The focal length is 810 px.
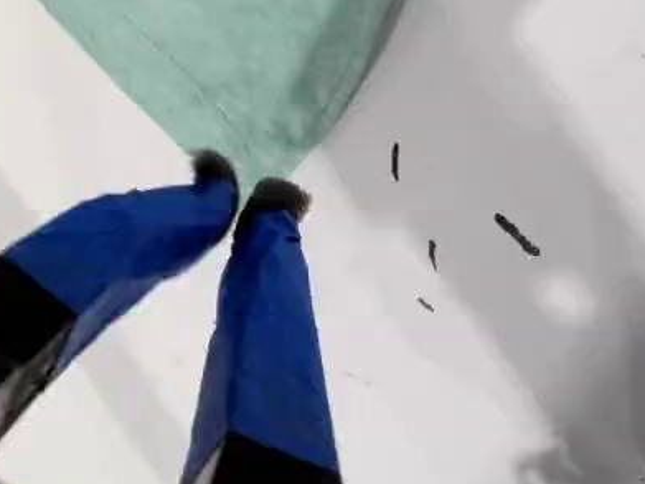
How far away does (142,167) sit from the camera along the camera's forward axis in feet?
0.929

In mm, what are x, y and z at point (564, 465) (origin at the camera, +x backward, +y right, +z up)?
(-234, 67, -62)

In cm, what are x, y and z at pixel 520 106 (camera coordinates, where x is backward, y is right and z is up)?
(-20.0, 4.7, 3.2)

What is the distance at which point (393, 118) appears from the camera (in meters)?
0.218

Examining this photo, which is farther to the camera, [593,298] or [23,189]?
[23,189]

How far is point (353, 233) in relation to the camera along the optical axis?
0.238 meters

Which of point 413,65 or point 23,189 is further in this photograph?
point 23,189

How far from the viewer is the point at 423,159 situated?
218mm

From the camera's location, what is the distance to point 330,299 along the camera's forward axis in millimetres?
251

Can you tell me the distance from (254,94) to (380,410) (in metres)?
0.106

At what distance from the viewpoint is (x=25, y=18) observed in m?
0.284

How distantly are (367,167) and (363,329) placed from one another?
5.2cm

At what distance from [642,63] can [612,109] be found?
0.012 metres

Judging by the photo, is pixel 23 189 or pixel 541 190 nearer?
pixel 541 190

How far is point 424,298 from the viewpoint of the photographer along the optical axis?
235mm

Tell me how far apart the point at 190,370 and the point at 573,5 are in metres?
0.190

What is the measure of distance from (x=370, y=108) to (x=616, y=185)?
6.4 cm

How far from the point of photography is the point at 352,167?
0.755 feet

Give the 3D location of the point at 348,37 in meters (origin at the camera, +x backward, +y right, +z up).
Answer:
(-0.218, 0.007, 0.054)

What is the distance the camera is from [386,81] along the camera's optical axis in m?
0.216

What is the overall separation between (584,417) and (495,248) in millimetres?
52
